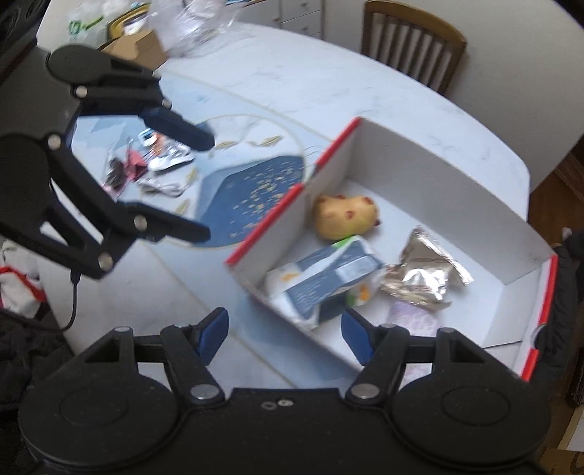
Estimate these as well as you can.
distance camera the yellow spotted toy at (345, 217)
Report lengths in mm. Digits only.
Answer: 272
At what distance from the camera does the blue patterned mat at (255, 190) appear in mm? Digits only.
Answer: 351
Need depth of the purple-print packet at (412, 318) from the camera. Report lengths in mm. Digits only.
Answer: 242
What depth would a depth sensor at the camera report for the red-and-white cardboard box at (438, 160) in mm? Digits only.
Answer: 235
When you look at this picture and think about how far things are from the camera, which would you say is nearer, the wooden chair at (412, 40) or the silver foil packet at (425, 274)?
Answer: silver foil packet
